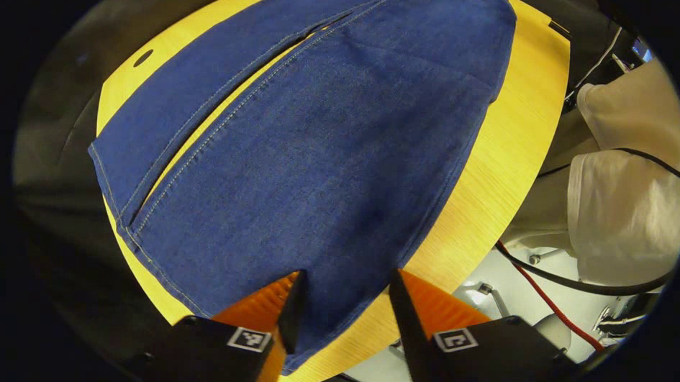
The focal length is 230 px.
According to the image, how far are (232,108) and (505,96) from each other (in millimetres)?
254

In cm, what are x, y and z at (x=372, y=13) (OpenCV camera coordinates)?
(3.4, -23.1, 18.6)

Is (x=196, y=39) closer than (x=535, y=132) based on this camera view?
No

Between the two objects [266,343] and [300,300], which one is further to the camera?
[300,300]

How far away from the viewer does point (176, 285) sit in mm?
147

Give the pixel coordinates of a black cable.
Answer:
(581,285)

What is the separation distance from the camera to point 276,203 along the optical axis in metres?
0.155

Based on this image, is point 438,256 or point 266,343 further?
point 438,256

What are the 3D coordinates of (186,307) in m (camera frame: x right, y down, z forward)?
(-0.139, 0.119, 0.147)

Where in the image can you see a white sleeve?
(624, 210)

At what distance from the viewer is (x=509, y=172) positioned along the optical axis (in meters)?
0.148

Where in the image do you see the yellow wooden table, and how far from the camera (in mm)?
[509,138], 152 mm

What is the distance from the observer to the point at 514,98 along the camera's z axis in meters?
0.159

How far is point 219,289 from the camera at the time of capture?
0.146 meters

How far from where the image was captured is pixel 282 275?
146 mm

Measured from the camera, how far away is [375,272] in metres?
0.142

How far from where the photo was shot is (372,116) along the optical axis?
0.528 feet

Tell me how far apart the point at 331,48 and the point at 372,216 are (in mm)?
177

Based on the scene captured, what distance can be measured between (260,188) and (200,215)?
60 mm

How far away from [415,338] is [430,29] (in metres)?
0.297
